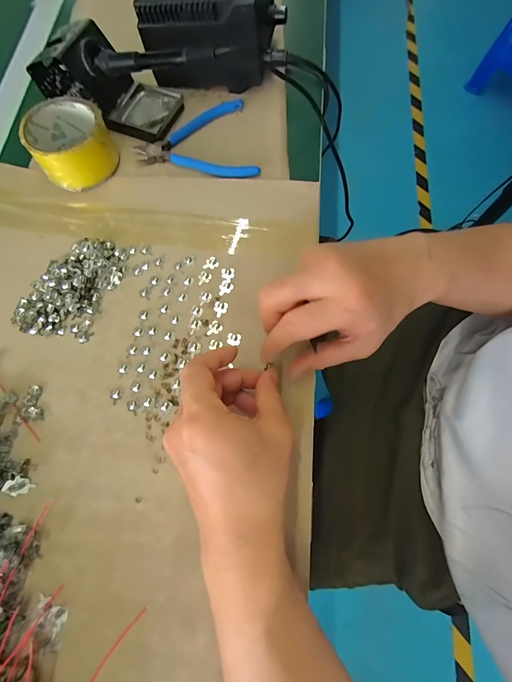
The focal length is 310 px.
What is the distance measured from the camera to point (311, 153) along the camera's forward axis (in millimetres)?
419

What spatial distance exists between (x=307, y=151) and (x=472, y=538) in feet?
1.555

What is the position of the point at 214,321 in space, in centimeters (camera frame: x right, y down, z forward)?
(-4.1, -1.9, 31.2)

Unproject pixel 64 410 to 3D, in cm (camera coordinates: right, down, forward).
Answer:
(-17.8, 6.5, 29.0)

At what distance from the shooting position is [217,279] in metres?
0.325

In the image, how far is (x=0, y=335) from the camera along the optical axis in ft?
1.028

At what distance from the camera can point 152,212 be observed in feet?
1.154

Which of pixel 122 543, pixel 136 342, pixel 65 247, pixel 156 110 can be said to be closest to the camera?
pixel 122 543

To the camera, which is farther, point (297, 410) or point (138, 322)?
point (138, 322)

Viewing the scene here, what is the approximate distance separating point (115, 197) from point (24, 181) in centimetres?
11.0

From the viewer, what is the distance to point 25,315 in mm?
318

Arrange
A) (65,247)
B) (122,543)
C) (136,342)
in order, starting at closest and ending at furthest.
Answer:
(122,543), (136,342), (65,247)

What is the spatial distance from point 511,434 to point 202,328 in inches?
11.84

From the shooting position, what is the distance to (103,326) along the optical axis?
0.315 m

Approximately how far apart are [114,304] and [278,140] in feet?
0.890

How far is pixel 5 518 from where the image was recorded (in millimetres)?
266

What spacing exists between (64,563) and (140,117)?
50.4 cm

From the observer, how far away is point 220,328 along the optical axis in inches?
12.19

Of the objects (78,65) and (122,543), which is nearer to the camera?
(122,543)

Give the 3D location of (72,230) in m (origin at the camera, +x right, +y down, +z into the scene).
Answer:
(-0.203, -0.122, 0.346)

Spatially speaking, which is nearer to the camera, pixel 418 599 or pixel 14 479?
pixel 14 479

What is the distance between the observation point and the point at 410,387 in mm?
412

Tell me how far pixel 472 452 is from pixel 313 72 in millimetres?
480
